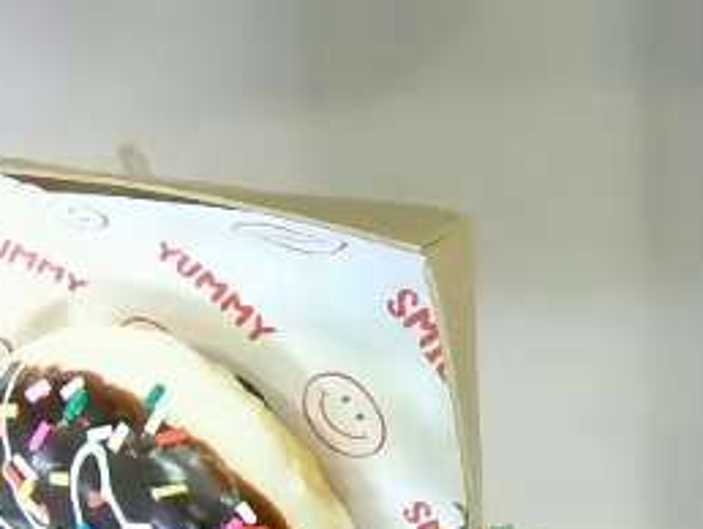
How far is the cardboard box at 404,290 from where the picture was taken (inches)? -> 5.5
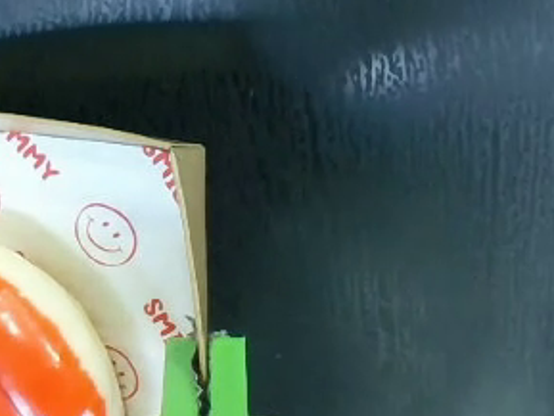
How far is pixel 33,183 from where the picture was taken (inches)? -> 6.2
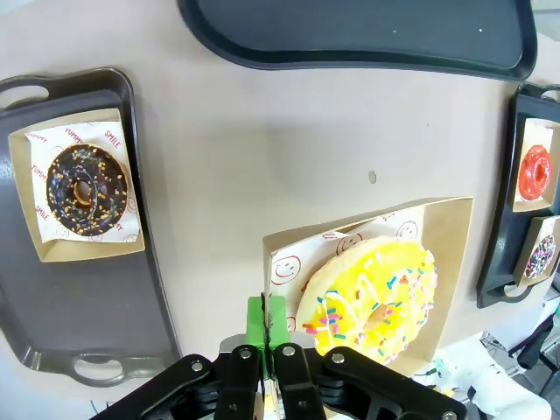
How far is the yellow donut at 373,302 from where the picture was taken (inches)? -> 6.1
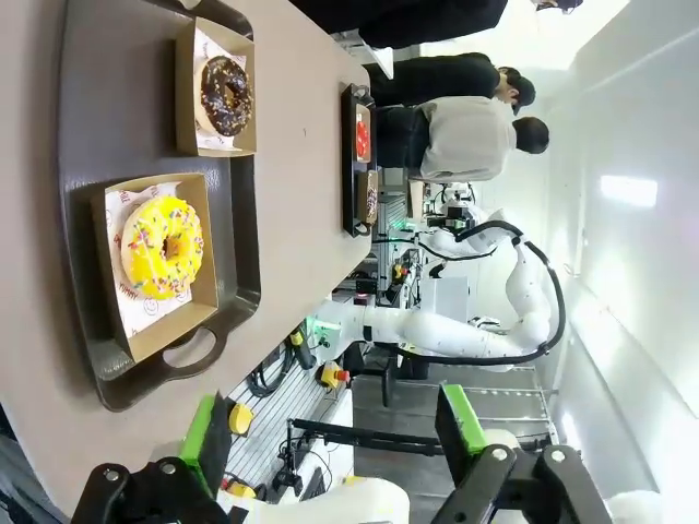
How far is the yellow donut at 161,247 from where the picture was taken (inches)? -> 12.0
